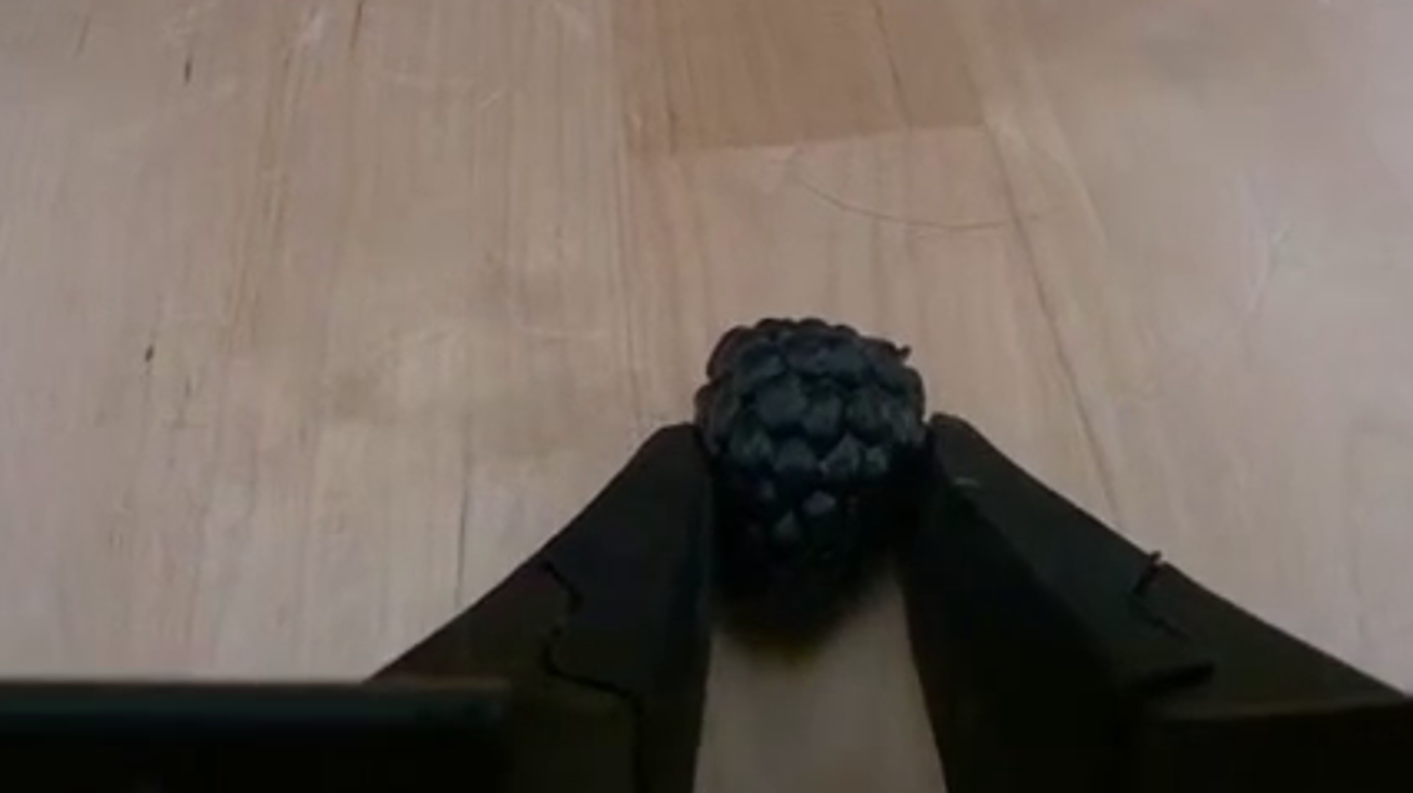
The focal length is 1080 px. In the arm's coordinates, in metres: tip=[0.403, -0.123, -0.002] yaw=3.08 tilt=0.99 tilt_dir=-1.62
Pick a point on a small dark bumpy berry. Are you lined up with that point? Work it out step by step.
Small dark bumpy berry: pixel (807, 399)
Spot straight below the gripper: (788, 480)
Gap right in the picture ≈ 0.000 m
Gap up in the picture ≈ 0.000 m
Picture right, in the arm's axes = (cos(yaw), sin(yaw)) = (cos(3.08), sin(3.08)) = (-0.998, 0.062)
Picture up, in the arm's axes = (-sin(yaw), cos(yaw)) = (-0.062, -0.998)
Move = gap right × picture right + gap up × picture up = 0.000 × (-0.998, 0.062) + 0.000 × (-0.062, -0.998) = (0.000, 0.000) m
New position = tip + move = (0.403, -0.123) + (0.000, 0.000) = (0.403, -0.123) m
Length of the move = √(0.000² + 0.000²) = 0.000 m
Lined up (within 0.02 m)? 0.000 < 0.02, so yes
